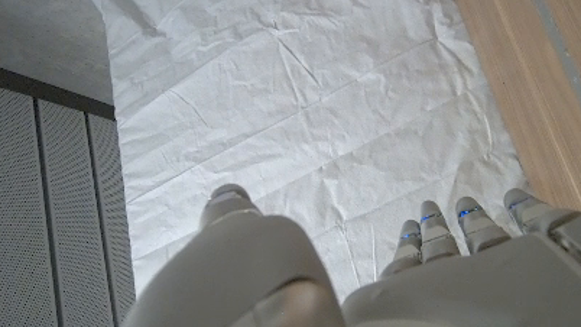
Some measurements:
- pixel [282, 171] depth from viewpoint: 0.670 metres
- farther item, pixel [38, 183] vs pixel [129, 5]: pixel [38, 183]
- distance camera to pixel [158, 129]: 0.843 metres
- pixel [318, 222] distance from lens: 0.611 metres
